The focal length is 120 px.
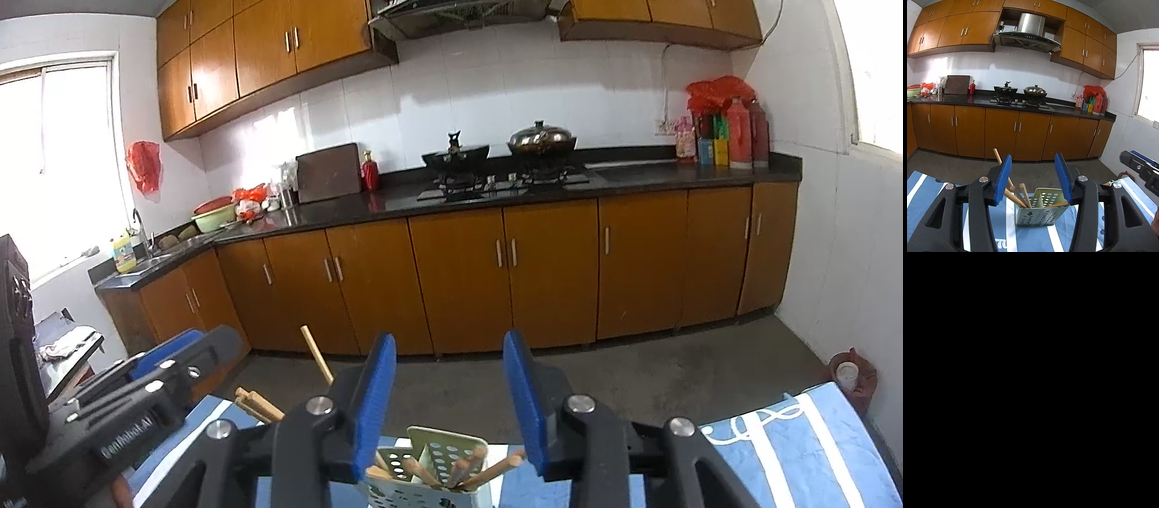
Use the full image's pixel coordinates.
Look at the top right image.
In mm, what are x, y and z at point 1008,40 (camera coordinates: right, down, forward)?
(-327, -1126, 1260)

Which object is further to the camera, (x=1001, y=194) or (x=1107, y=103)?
(x=1107, y=103)

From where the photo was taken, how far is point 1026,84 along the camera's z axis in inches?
69.29

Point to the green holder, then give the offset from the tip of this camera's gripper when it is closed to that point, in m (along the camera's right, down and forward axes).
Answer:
(1038,211), offset (0.013, 0.172, 0.104)

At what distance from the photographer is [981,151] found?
1379 millimetres

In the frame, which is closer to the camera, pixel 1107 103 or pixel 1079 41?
pixel 1079 41

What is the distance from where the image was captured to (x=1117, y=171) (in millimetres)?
1473

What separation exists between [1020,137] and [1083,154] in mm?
1062

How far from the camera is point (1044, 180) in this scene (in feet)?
4.341

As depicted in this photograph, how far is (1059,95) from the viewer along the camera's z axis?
1929 mm

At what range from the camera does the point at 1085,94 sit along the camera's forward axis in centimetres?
191.0

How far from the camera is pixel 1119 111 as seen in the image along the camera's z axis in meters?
1.571

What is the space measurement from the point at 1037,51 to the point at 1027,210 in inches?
76.20

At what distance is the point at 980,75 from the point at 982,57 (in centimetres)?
29.1

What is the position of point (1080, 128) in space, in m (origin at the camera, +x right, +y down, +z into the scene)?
(0.652, 0.033, 1.559)

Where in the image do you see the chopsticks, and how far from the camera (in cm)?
(1026,195), 17.5 cm

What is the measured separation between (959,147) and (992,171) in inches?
59.63

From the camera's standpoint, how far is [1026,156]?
154.1cm

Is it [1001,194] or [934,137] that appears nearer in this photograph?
[1001,194]
